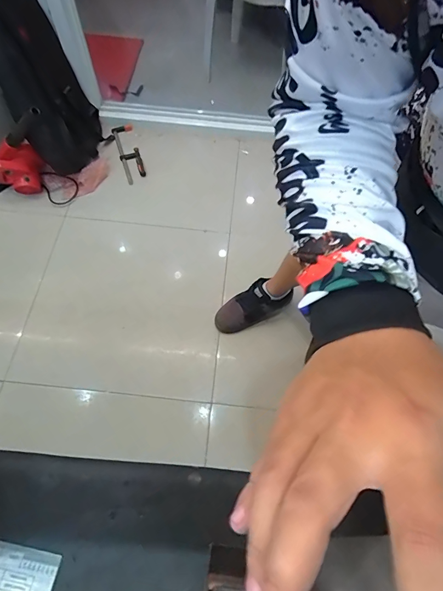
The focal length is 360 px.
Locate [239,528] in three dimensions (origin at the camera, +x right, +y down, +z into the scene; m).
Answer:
(0.008, 0.108, 0.166)

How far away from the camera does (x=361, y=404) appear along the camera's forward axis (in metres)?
0.168

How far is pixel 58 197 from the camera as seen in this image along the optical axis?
135.4 cm

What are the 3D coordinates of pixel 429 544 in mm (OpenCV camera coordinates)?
(73, 88, 126)

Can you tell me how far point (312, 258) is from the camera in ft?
0.807

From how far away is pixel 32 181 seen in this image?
4.363 ft

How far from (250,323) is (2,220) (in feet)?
3.222

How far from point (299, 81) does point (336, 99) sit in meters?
0.032

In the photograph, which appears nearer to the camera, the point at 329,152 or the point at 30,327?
the point at 329,152

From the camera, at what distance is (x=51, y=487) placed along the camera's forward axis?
265 millimetres

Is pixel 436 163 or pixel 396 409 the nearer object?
pixel 396 409

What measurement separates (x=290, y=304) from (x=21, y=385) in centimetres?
85.0

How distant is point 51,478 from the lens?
268mm

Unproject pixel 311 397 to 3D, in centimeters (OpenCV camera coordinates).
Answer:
(4.7, 5.4, 18.9)

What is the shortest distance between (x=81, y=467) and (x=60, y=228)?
119.4cm

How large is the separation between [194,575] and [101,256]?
1192 millimetres

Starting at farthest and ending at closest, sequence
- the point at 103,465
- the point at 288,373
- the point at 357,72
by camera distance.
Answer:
the point at 288,373
the point at 103,465
the point at 357,72

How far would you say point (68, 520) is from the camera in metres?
0.256

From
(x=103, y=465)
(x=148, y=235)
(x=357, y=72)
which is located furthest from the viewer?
(x=148, y=235)

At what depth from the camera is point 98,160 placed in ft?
4.679

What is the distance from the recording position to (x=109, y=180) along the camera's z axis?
1382 millimetres

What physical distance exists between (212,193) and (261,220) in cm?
31.7

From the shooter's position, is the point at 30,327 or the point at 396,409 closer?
the point at 396,409
